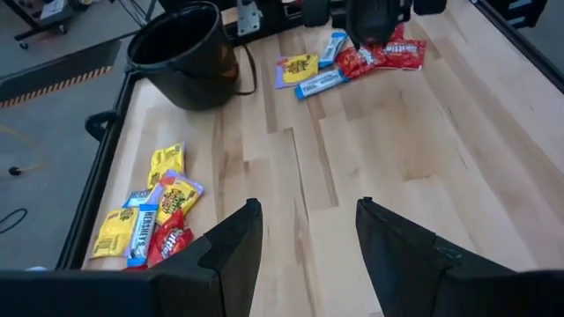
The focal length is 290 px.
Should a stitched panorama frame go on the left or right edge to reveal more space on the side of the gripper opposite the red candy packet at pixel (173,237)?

Right

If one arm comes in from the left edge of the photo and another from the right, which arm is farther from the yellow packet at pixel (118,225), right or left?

Right

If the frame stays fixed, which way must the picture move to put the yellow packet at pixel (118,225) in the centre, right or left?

Right

